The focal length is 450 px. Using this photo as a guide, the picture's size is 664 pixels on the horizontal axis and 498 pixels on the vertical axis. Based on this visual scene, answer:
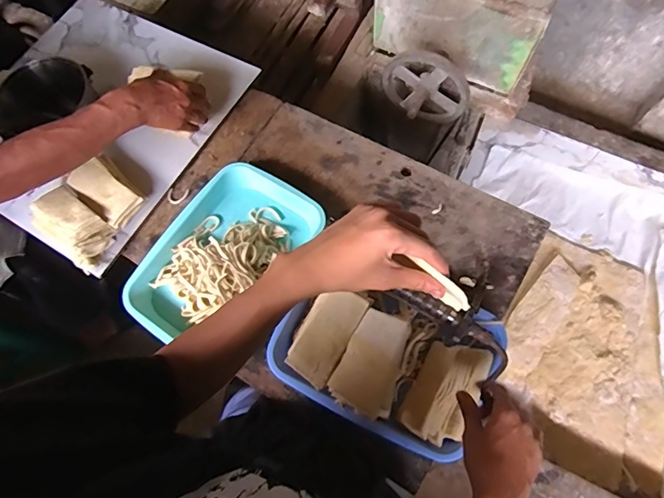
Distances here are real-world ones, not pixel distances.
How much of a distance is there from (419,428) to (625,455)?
110.7 centimetres

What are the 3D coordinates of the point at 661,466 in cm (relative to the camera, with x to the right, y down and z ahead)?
(95.1, 62.7, 130.1)

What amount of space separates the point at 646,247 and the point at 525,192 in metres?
0.430

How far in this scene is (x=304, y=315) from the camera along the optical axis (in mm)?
690

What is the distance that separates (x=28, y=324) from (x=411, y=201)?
1.202 metres

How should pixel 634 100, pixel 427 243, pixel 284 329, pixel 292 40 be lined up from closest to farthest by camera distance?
pixel 427 243 < pixel 284 329 < pixel 292 40 < pixel 634 100

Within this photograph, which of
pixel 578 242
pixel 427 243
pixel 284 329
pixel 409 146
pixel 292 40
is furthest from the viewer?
pixel 578 242

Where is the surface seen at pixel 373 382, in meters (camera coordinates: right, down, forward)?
(0.055, 0.176, 0.592)

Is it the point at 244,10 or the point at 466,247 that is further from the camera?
the point at 244,10

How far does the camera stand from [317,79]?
1.295m

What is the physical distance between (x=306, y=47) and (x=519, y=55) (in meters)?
0.699

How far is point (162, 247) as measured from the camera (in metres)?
0.732

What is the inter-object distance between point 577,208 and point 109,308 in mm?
1647

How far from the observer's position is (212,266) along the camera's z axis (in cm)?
68.1

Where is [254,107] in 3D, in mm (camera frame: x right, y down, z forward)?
(-150, -273, 867)

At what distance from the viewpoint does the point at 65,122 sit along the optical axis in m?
0.632

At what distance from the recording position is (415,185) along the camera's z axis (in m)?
0.780

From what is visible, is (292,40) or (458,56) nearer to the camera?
(458,56)

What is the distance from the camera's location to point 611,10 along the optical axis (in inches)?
58.87

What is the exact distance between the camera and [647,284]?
4.863 ft

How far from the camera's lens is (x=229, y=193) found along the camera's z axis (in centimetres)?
78.0

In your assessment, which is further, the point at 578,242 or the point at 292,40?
the point at 578,242

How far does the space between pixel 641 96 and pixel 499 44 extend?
1.164 metres
